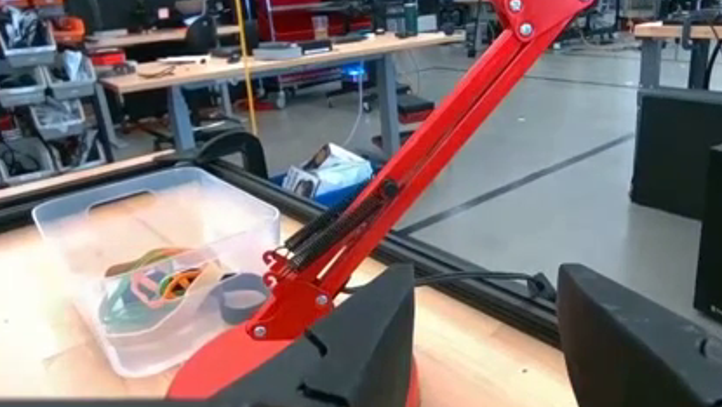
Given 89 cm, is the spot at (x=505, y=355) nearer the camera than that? Yes.
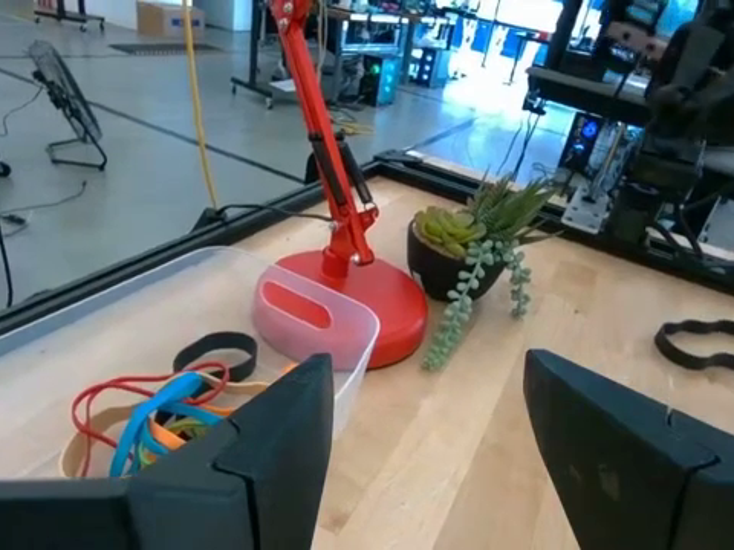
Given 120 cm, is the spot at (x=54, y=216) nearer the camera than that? No.
